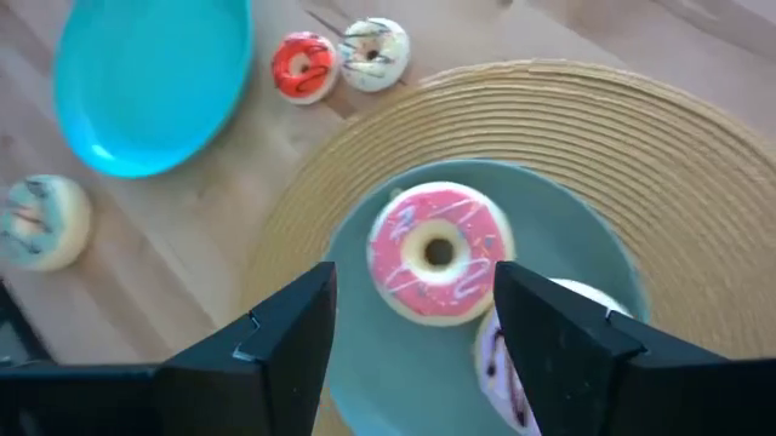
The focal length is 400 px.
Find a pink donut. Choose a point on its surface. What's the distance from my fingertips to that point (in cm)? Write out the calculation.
Where the fingertips would meet: at (424, 283), depth ≈ 10.9 cm
Pink donut: at (438, 252), depth ≈ 22.7 cm
Forward = object depth − fingertip depth = 22.7 − 10.9 = 11.8 cm
Right of the fingertips ≈ 1.9 cm
Down from the fingertips ≈ 0.2 cm
Distance = √(forward² + right² + down²) = √(11.8² + 1.9² + 0.2²) = 12.0 cm
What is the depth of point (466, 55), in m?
0.256
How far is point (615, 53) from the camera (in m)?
0.231
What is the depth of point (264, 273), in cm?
28.6
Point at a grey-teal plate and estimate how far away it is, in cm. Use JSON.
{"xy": [363, 388], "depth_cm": 25.6}
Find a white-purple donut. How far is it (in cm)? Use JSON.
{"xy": [500, 362], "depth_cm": 20.4}
